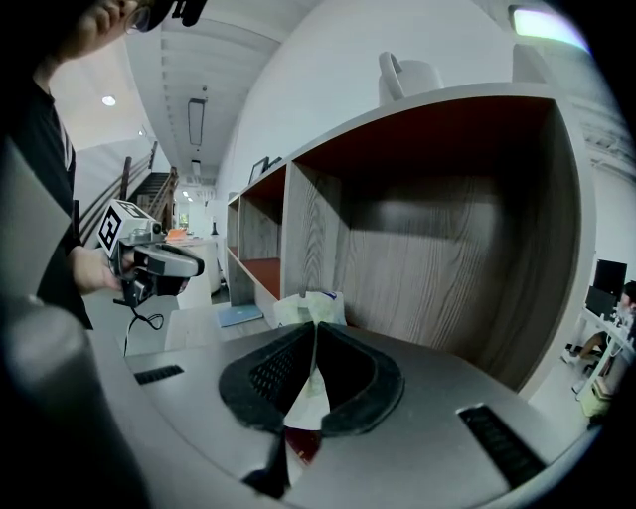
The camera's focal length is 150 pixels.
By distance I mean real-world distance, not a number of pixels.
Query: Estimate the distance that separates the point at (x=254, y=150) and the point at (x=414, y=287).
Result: Around 98.7 cm.
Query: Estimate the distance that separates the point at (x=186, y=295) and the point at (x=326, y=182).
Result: Around 140.5 cm.
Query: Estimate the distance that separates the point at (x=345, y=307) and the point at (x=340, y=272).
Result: Around 7.6 cm.
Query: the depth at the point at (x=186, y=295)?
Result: Around 97.5 cm.
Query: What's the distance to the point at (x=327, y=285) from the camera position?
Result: Around 26.5 cm.
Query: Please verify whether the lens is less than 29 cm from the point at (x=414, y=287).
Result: Yes.
